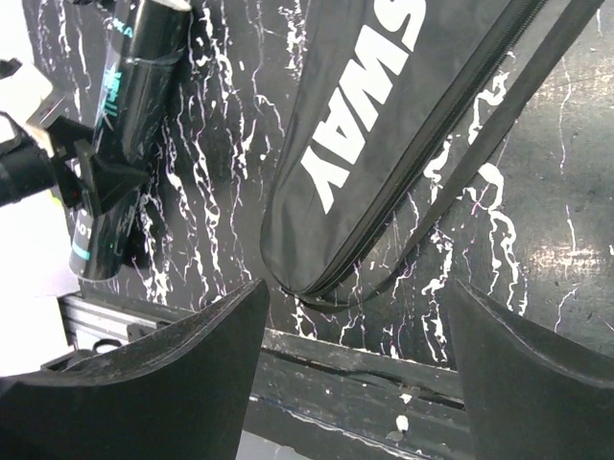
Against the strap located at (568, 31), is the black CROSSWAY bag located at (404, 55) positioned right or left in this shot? Left.
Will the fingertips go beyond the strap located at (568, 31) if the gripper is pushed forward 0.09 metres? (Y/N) N.
